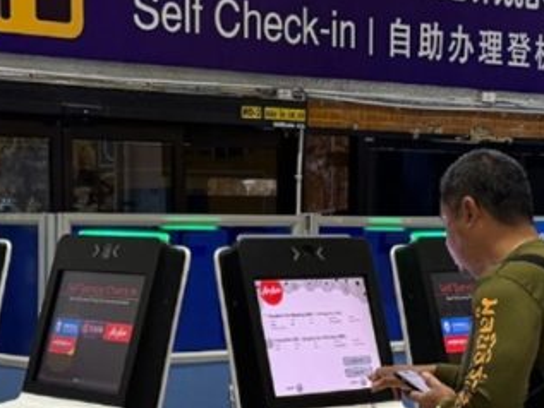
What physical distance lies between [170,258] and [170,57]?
12.9 ft

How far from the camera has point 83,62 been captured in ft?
21.6

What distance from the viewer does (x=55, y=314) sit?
3182mm

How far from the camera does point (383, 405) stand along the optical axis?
10.1 ft

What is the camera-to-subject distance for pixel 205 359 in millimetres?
4841

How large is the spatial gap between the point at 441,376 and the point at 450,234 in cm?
38

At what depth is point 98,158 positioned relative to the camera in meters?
6.79

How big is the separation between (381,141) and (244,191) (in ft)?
2.99

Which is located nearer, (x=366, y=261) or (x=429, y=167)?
(x=366, y=261)

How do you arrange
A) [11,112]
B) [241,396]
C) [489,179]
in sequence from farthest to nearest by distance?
[11,112], [241,396], [489,179]

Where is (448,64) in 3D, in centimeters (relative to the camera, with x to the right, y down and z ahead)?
(103, -81, 779)

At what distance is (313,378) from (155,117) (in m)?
3.92

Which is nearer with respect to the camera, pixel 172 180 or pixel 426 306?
pixel 426 306

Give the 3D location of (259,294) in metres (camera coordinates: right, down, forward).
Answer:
(-0.03, 0.20, 2.97)

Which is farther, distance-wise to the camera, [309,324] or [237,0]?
[237,0]

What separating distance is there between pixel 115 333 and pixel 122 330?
2cm

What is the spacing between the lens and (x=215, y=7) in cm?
696

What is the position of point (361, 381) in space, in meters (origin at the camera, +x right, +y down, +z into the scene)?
(0.20, 0.41, 3.07)

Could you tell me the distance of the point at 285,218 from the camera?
485 cm

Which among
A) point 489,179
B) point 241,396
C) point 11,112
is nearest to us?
point 489,179

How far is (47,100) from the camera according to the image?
6.44 m

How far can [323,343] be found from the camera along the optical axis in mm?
3039

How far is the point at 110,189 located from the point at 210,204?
1.90 feet
